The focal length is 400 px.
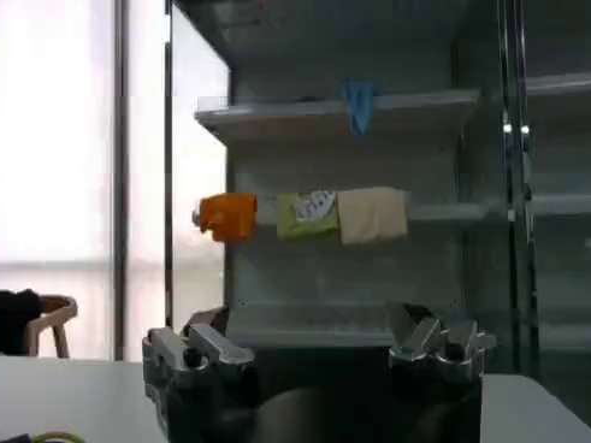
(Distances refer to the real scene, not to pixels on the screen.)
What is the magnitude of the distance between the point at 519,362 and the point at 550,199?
0.425 m

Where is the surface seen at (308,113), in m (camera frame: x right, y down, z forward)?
(0.042, -0.335, 1.251)

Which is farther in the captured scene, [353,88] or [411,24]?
[411,24]

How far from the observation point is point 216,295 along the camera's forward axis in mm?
1513

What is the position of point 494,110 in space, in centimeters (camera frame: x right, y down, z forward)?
(53.5, -29.9, 106.6)

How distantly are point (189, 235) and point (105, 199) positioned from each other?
1026mm

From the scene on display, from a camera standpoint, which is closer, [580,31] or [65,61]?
[580,31]

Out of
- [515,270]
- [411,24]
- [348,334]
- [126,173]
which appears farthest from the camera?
[126,173]

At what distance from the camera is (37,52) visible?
222.7cm

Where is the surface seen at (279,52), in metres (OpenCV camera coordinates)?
(-0.063, -0.683, 1.625)

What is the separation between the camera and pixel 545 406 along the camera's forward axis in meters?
0.480

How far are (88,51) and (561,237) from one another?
2374mm

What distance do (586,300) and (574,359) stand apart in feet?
1.096

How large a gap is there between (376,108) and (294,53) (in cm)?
58.2

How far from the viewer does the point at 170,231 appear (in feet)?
3.896

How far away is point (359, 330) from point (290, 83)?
3.402 ft

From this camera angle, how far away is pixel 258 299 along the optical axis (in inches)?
63.20

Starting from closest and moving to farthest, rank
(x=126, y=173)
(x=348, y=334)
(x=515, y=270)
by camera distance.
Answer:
(x=515, y=270) → (x=348, y=334) → (x=126, y=173)

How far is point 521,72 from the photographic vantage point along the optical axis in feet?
3.242

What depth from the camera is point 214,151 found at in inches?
62.18

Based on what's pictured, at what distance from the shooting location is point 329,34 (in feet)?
4.964

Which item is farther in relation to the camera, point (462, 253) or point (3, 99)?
point (3, 99)

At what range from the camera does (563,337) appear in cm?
100.3
